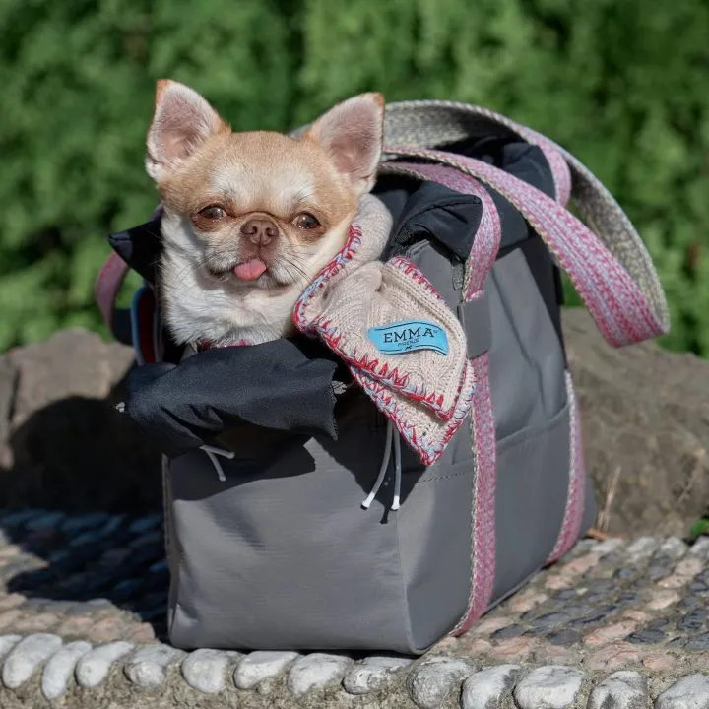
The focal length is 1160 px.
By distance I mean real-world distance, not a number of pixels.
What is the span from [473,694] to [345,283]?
0.84 meters

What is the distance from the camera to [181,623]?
99.6 inches

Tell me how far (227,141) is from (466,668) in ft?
4.19

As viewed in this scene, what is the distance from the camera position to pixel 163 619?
283 cm

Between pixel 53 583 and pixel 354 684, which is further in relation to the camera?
pixel 53 583

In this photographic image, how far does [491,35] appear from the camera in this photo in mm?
4289

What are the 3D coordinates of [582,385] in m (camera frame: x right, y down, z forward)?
(0.70, 0.10, 3.56)

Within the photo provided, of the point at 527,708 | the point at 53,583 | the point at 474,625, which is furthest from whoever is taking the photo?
the point at 53,583

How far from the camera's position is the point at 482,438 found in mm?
2535

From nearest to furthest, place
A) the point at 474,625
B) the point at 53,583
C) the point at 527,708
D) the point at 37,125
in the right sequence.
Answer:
the point at 527,708 < the point at 474,625 < the point at 53,583 < the point at 37,125

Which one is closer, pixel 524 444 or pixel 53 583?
pixel 524 444

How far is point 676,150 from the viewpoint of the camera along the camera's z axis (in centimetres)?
423

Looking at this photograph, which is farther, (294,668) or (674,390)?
(674,390)

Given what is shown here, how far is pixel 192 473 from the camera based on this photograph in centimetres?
246

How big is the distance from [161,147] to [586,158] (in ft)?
6.83

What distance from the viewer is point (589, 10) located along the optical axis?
168 inches

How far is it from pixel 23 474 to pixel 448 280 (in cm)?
212

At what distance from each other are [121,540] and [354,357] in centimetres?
168

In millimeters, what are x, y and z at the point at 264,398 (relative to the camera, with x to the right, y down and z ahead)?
(-171, 83, 2199)

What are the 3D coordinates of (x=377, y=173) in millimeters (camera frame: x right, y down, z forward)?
(57, -448, 2873)

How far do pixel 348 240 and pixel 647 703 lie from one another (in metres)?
1.08

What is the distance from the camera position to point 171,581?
102 inches

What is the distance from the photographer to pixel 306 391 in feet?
7.18
